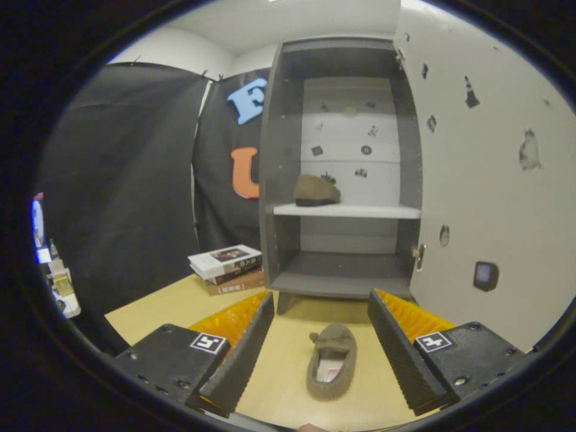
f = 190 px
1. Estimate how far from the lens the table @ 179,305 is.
Maybe 52 centimetres.
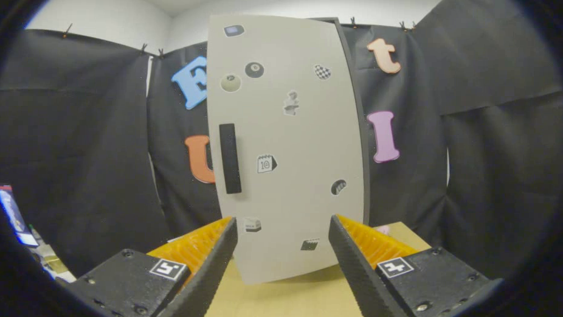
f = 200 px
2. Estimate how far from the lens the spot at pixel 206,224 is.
Maybe 107 centimetres.
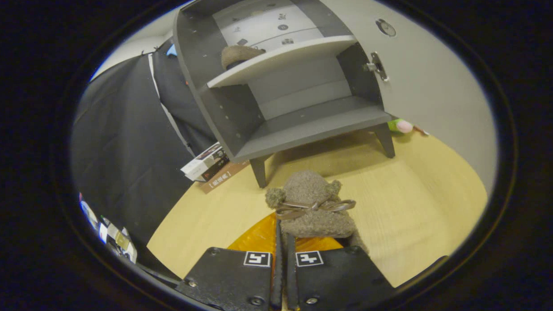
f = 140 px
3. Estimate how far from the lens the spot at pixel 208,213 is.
Maybe 40 centimetres.
